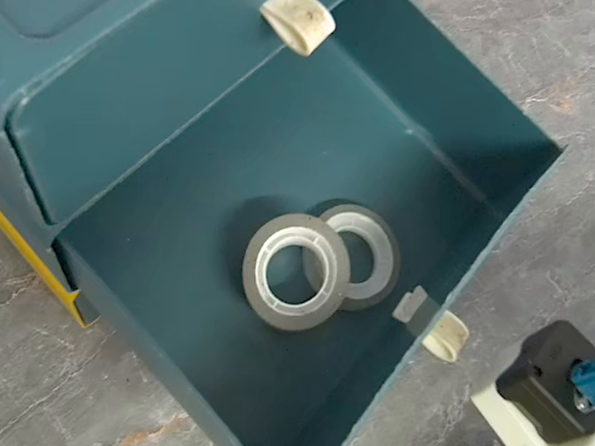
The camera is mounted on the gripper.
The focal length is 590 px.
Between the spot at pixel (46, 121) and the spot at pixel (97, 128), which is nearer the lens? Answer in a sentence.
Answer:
It's the spot at pixel (46, 121).
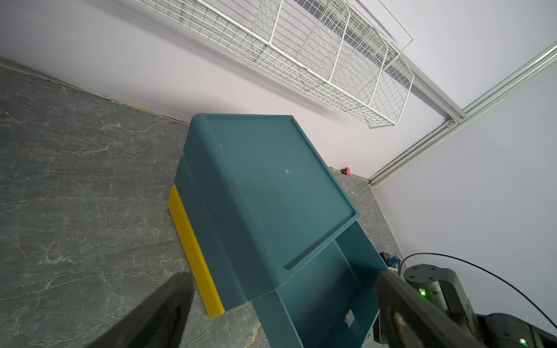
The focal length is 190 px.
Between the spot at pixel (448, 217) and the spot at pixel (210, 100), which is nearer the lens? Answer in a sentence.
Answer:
It's the spot at pixel (210, 100).
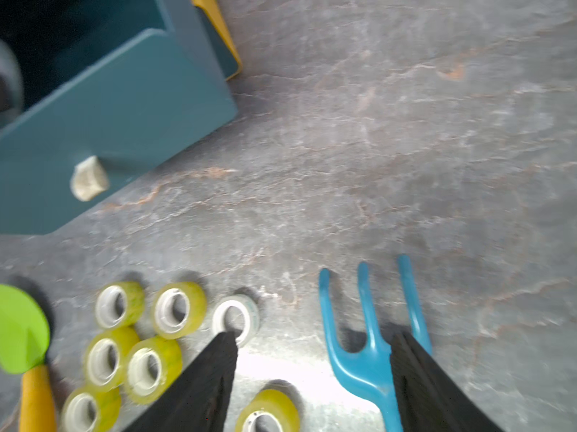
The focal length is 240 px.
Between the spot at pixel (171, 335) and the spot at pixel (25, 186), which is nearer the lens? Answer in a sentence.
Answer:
It's the spot at pixel (25, 186).
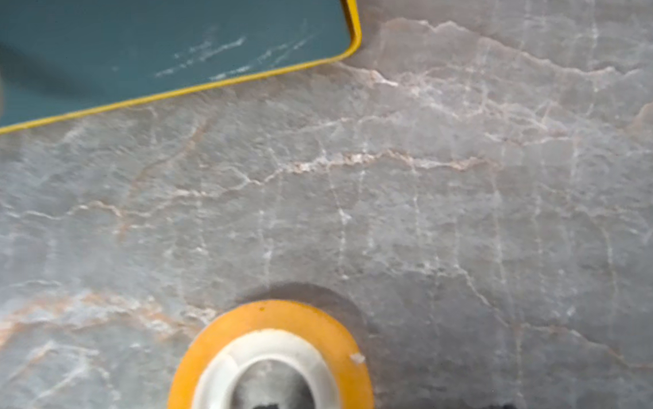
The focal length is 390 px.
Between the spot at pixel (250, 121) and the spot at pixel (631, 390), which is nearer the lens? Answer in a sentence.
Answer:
It's the spot at pixel (631, 390).
